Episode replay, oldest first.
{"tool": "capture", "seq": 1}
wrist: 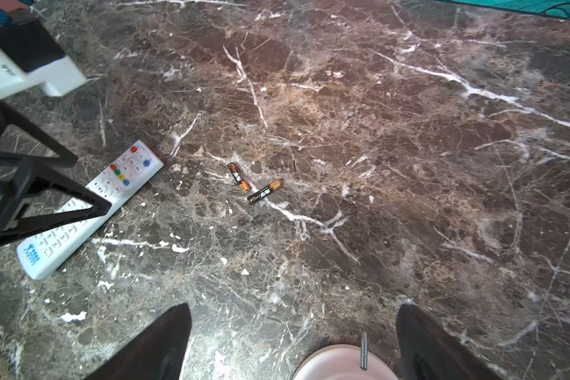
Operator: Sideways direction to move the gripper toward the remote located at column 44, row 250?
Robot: left
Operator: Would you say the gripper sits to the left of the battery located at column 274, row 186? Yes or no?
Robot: no
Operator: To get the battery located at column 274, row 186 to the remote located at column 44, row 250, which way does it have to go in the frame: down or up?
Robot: down
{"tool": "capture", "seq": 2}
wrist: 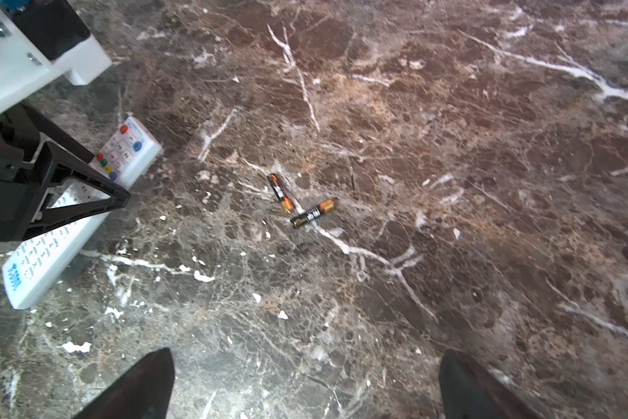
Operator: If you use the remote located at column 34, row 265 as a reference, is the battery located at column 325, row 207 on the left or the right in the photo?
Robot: right
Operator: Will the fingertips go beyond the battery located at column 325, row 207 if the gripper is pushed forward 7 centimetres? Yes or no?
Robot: no
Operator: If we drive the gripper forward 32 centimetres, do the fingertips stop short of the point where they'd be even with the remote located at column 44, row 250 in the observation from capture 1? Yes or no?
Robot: no
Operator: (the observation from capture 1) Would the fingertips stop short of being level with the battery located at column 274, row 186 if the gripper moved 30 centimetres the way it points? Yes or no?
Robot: no
